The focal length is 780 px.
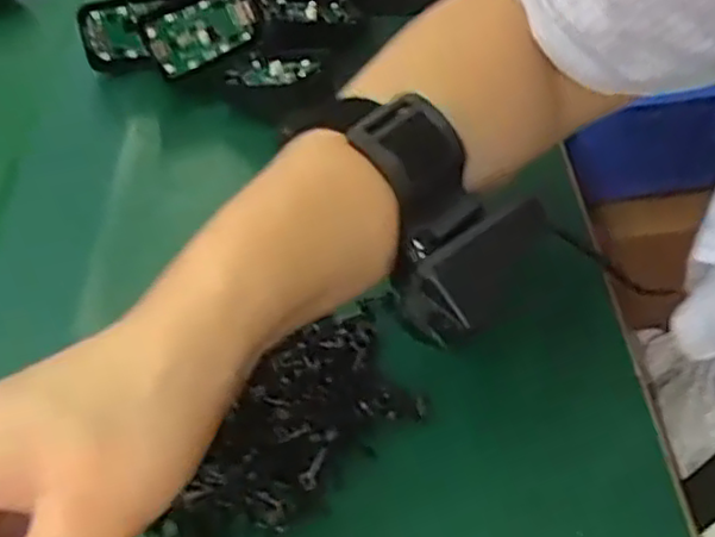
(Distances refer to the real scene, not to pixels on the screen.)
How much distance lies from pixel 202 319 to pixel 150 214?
0.265 meters

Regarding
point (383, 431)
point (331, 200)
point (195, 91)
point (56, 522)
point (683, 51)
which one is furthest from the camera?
point (195, 91)

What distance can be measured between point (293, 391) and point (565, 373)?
116 millimetres

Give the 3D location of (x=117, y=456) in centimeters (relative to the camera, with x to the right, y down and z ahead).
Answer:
(-6.2, 4.9, 20.4)

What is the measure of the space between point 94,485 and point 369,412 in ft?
0.449

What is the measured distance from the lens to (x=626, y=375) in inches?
13.05

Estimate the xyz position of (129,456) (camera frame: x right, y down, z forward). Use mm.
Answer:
(-60, 49, 205)

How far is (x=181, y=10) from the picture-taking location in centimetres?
44.7

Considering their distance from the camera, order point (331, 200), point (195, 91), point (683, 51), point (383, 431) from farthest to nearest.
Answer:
1. point (195, 91)
2. point (383, 431)
3. point (683, 51)
4. point (331, 200)

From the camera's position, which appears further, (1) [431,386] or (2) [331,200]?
(1) [431,386]

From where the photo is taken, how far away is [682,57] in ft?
0.940

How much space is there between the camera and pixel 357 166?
0.869ft

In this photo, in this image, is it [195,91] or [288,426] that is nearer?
[288,426]

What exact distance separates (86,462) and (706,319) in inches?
9.79

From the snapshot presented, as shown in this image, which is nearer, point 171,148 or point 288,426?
point 288,426

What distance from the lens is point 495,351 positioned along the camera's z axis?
33.3cm

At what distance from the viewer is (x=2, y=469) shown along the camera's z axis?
19.9 centimetres

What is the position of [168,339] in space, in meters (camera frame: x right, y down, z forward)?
(-0.052, 0.020, 0.216)

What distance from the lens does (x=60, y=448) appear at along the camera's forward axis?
199 mm

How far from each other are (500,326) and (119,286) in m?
0.239

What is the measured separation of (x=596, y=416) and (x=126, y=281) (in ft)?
0.930

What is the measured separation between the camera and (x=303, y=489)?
296 mm

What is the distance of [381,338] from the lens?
343mm
